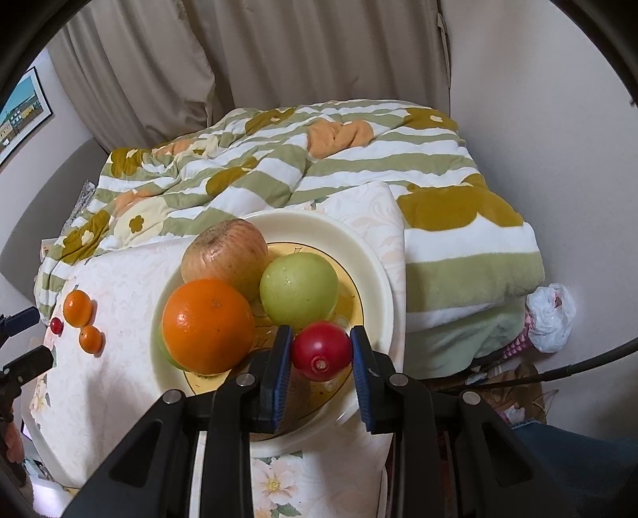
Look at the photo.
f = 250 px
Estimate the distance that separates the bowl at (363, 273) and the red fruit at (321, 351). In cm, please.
8.7 cm
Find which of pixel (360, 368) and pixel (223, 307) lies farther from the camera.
pixel (223, 307)
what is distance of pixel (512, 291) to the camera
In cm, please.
29.2 cm
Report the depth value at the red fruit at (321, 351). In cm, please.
10.0 cm
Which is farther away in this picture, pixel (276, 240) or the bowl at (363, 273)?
pixel (276, 240)
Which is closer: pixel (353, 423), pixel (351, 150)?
pixel (353, 423)
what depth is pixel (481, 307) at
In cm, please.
31.7 cm
